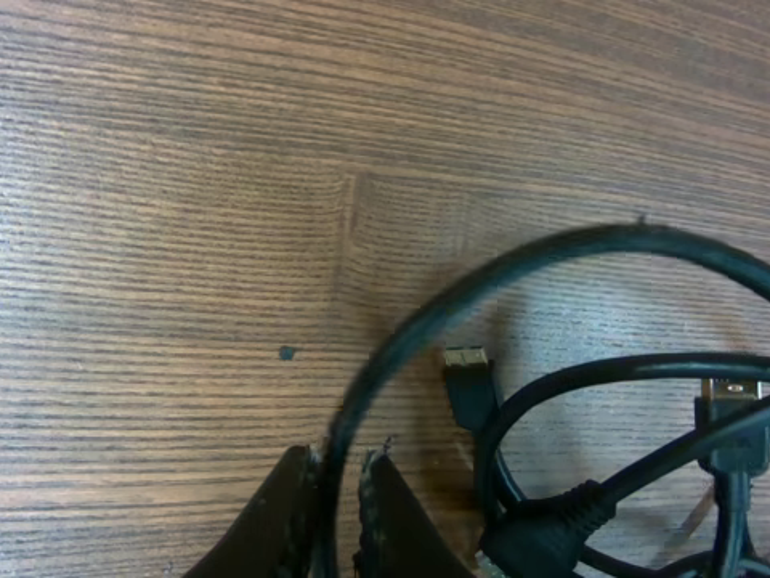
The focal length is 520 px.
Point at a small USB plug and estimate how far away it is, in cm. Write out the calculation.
Pixel: (467, 381)
Edge pixels: (466, 348), (474, 436)
Span in the image = sqrt((474 - 466)^2 + (436 - 348)^2) = 88 px
Real span: about 2.7 cm
Depth = focal length * real span / span in the image = 520 * 2.7 / 88 = 16.0 cm
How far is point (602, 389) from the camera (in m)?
0.180
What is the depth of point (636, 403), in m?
0.184
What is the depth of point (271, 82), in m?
0.141
